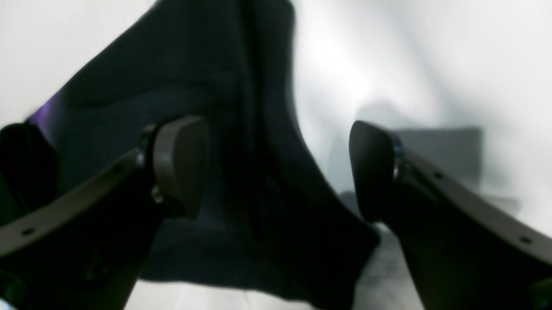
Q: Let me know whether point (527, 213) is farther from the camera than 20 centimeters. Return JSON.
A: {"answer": false}
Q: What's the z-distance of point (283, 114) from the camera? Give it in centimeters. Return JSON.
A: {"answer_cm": 11.8}
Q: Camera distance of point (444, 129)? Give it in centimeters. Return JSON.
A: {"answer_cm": 11.6}
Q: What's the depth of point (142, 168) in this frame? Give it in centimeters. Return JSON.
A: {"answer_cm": 7.5}
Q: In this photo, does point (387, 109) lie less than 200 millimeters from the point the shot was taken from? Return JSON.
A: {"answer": true}
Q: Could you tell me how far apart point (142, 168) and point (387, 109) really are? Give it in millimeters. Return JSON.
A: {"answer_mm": 115}
